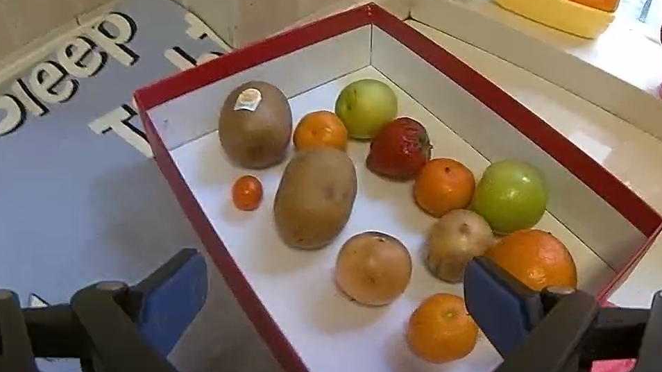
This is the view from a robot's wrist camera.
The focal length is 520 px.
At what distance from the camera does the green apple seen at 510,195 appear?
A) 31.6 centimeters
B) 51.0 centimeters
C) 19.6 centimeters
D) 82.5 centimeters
A

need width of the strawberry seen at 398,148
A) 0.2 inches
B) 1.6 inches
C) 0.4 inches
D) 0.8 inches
B

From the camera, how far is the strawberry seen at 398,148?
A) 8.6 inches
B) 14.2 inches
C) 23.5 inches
B

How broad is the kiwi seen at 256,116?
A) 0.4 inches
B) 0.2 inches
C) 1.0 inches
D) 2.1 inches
D

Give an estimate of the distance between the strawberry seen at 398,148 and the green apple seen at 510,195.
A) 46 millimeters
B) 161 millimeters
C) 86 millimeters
C

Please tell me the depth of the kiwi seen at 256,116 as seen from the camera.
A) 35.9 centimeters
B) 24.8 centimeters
A

